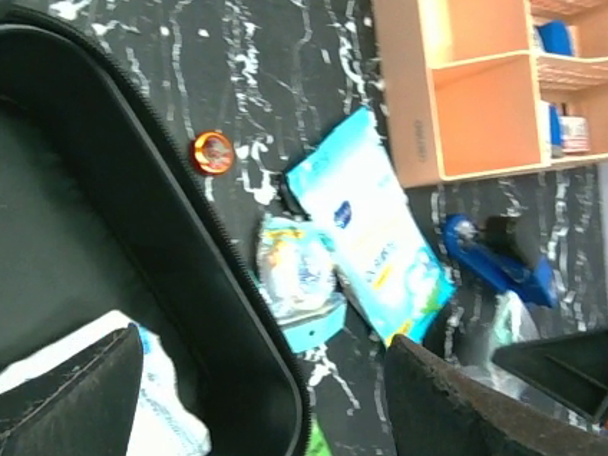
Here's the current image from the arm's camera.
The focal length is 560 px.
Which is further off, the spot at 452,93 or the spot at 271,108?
The spot at 452,93.

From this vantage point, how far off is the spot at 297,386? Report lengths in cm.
25.9cm.

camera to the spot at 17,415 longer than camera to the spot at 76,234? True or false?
False.

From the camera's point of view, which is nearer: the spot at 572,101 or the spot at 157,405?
The spot at 157,405.

